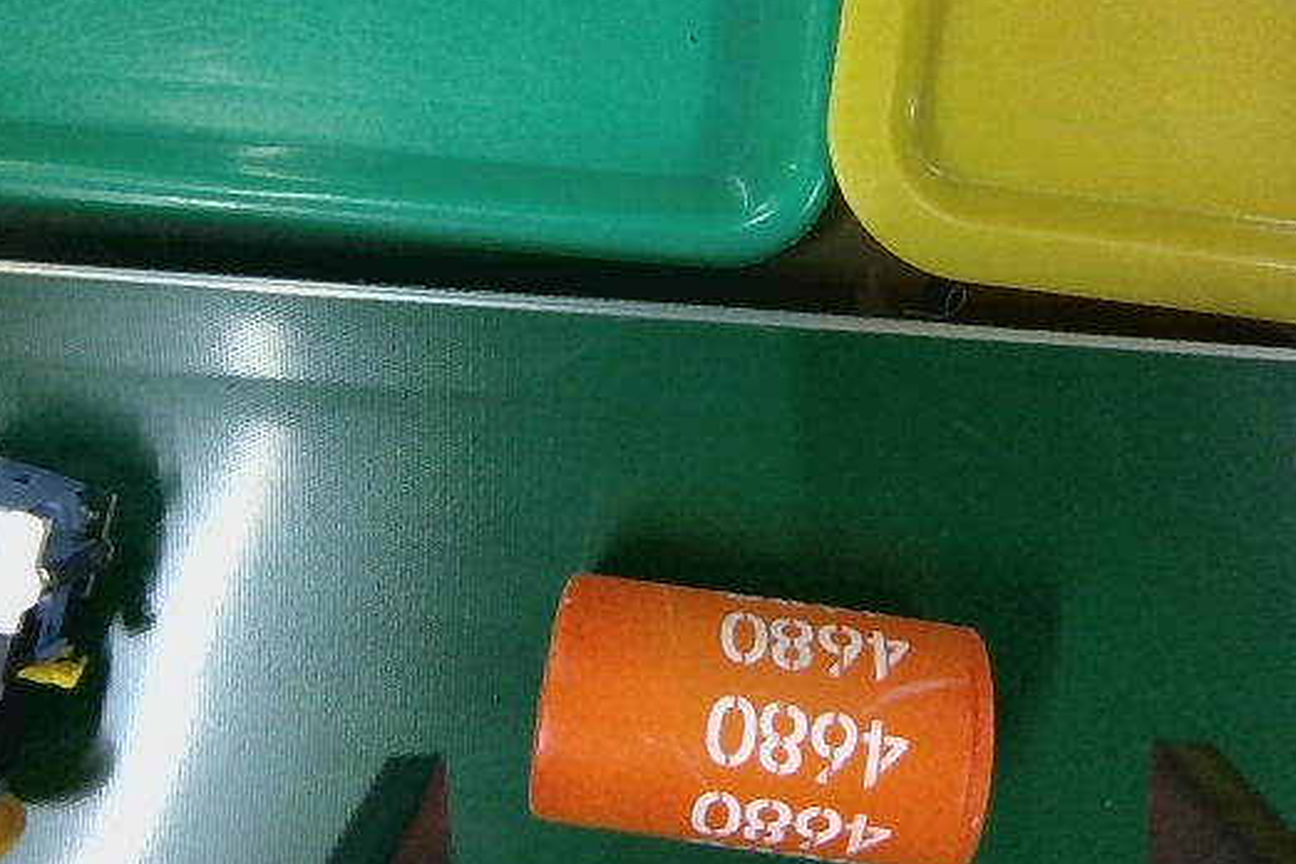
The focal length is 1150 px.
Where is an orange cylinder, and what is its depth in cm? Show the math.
Position in the image: (726, 718)
Edge pixels: (541, 694), (991, 756)
Size in the image = √((991 - 541)² + (756 - 694)²) = 454 px
Real size ≈ 8.0 cm
Distance from the camera = focal length × real size / size in the image = 1150 × 8.0 / 454 = 20.3 cm
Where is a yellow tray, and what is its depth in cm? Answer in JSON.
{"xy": [1165, 45], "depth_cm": 28.9}
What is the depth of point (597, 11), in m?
0.29
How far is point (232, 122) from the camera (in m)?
0.29
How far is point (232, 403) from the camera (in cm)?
23.4
